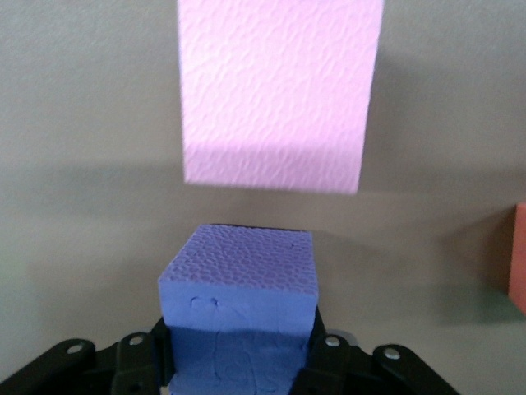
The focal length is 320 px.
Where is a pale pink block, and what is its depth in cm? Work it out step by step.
Position in the image: (276, 72)
Edges: (182, 96), (369, 96)
Apparent size = 369 - 182 = 187 px
Real size ~ 6.2 cm
Depth = focal length * real size / apparent size = 320 * 6.2 / 187 = 10.6 cm
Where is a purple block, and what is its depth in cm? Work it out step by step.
Position in the image: (238, 290)
Edges: (162, 310), (315, 310)
Apparent size = 315 - 162 = 153 px
Real size ~ 5.5 cm
Depth = focal length * real size / apparent size = 320 * 5.5 / 153 = 11.5 cm
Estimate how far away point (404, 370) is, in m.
0.098
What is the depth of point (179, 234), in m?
0.182
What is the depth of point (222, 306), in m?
0.112
